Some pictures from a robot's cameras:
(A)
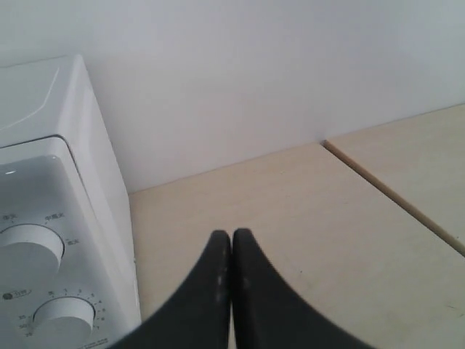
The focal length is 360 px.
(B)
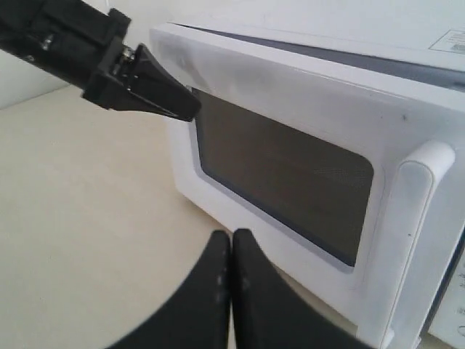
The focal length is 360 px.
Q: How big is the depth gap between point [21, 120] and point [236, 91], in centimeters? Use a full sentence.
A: The depth of point [21, 120] exceeds that of point [236, 91] by 47.2 cm.
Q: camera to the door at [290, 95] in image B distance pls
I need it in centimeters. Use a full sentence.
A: Looking through the camera, the door at [290, 95] in image B is about 30.6 cm away.
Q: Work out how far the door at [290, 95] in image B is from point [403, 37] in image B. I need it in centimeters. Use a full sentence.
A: From the door at [290, 95] in image B to point [403, 37] in image B it is 11.7 cm.
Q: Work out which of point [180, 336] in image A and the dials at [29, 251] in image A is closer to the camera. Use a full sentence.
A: Between point [180, 336] in image A and the dials at [29, 251] in image A, the one that comes first in depth is point [180, 336] in image A.
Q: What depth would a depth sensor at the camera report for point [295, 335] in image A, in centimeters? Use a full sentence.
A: Seen from the camera, point [295, 335] in image A lies at a depth of 6.2 cm.
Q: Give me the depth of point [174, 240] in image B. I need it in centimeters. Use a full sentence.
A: The distance from the camera to point [174, 240] in image B is 48.6 cm.
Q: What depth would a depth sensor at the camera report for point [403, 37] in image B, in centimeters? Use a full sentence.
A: Point [403, 37] in image B has a depth from the camera of 32.2 cm.
